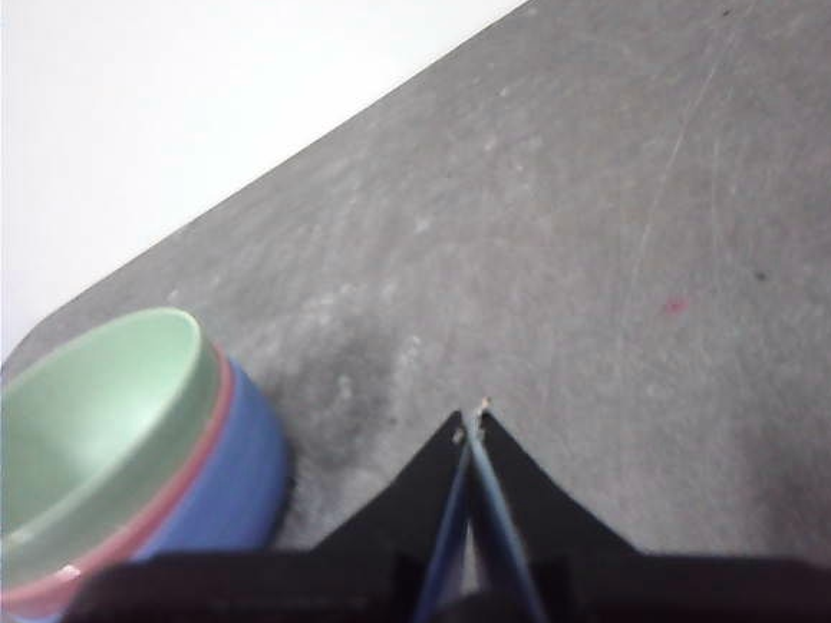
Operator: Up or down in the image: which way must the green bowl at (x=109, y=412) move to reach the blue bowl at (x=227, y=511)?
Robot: Down.
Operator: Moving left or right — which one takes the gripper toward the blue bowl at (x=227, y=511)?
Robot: Left.
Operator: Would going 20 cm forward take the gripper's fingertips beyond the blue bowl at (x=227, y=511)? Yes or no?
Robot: Yes.
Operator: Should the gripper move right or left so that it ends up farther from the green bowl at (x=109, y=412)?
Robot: Right.
